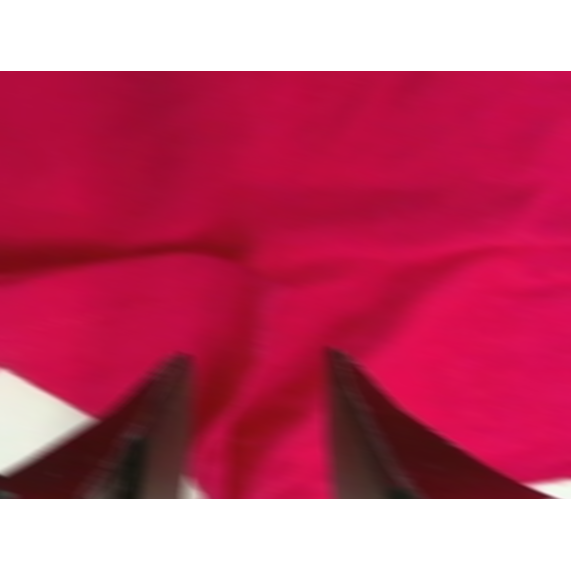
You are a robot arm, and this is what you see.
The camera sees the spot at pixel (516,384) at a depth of 25.5 cm.
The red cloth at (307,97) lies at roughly 18.5 cm from the camera.
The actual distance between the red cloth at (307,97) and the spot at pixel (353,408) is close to 10.4 cm.
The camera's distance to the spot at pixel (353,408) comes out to 11.0 cm.
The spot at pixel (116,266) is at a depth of 18.8 cm.
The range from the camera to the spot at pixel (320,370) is 22.5 cm.
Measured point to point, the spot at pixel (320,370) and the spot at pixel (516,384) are 8.1 cm apart.
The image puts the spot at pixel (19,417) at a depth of 20.8 cm.
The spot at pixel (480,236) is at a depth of 21.7 cm.
